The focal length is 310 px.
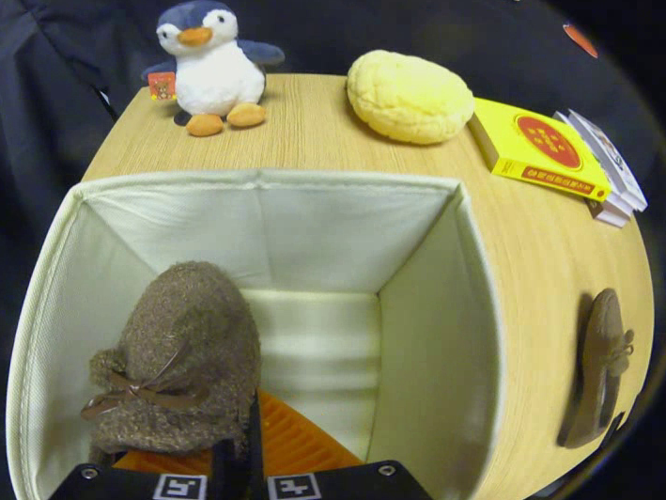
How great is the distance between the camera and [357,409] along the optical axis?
22.2cm

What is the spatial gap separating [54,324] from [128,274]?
0.074 metres

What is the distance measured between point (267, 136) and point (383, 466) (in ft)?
1.334

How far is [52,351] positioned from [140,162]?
0.349m

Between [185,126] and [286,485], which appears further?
[185,126]

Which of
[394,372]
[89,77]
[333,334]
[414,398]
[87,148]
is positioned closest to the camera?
[414,398]

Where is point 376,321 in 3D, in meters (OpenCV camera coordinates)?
(0.039, 0.068, 0.254)

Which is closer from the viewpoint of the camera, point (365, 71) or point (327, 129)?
point (365, 71)

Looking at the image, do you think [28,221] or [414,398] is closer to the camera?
[414,398]

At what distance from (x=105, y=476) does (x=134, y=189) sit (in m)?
0.143

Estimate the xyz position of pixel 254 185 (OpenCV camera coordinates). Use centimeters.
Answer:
(-3.5, -3.4, 13.6)

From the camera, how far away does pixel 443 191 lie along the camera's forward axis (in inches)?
5.76

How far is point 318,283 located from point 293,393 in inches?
4.10

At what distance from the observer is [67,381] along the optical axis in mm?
95

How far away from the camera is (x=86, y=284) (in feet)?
0.411

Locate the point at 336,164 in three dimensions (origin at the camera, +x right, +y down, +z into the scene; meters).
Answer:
(0.009, -0.119, 0.366)

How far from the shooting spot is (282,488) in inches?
2.27

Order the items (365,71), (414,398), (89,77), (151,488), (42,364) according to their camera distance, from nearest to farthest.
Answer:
(151,488)
(42,364)
(414,398)
(365,71)
(89,77)

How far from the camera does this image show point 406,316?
20.4cm

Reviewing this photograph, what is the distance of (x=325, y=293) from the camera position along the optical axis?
0.850ft

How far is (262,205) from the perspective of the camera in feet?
0.489

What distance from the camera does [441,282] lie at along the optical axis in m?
0.161

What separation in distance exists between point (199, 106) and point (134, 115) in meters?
0.167
